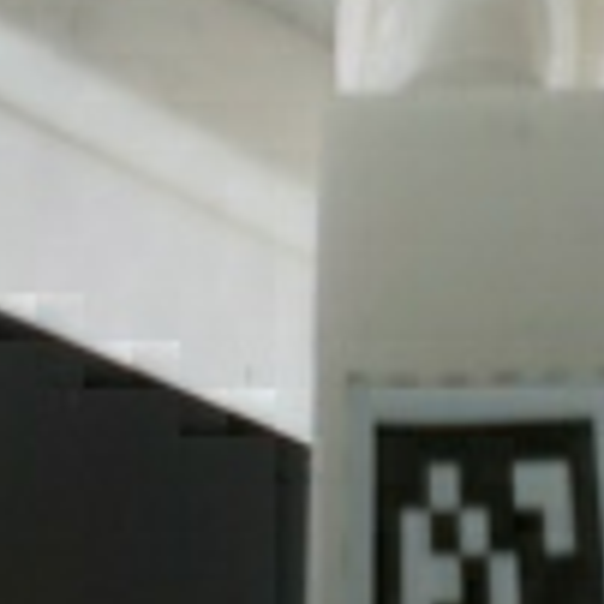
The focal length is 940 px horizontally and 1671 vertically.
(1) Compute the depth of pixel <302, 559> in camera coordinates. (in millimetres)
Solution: 210 mm.
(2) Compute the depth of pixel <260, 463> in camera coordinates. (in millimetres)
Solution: 200 mm.
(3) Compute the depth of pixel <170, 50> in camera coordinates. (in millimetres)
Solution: 145 mm.
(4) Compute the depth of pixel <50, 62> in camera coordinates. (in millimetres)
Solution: 137 mm.
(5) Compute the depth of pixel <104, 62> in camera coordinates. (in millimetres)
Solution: 139 mm.
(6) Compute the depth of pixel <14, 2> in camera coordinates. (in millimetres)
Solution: 138 mm.
